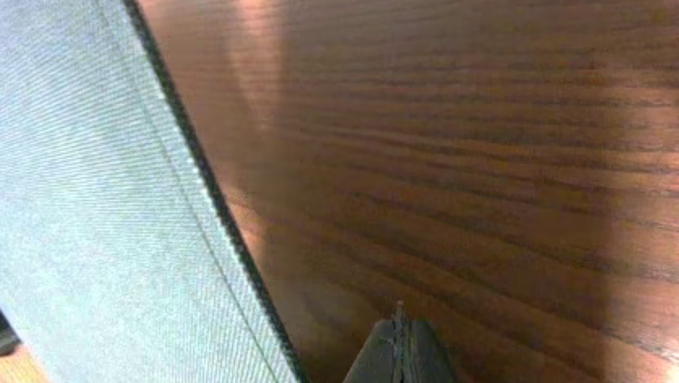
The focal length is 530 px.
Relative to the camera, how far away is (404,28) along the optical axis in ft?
0.73

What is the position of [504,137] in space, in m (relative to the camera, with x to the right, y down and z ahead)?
(0.060, -0.020, 0.185)

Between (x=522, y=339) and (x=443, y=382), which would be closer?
(x=443, y=382)

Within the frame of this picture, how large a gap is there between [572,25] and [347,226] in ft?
0.42

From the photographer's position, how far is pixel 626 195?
154mm

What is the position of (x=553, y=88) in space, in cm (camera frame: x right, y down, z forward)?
(7.4, -3.5, 17.2)

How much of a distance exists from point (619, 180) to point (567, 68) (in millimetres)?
42

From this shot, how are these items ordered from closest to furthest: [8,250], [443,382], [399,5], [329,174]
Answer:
[443,382] → [8,250] → [399,5] → [329,174]

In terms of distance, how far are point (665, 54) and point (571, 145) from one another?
0.04 m

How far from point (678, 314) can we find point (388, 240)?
113 mm

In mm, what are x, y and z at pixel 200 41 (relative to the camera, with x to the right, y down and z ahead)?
(-88, -97, 346)

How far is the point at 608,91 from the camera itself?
0.16 metres

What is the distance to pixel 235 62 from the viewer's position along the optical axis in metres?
0.32

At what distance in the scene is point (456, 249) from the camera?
199mm

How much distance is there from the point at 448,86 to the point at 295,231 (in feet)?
0.36

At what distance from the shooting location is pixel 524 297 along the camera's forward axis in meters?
0.18

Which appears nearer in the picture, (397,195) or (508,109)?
(508,109)

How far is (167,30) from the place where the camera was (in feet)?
1.25

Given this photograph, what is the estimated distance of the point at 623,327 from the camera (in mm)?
154

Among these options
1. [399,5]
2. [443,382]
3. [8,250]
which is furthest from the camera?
[399,5]

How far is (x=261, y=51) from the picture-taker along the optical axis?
0.30 m

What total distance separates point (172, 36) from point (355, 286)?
0.776 feet

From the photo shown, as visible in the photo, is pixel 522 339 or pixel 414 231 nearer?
pixel 522 339
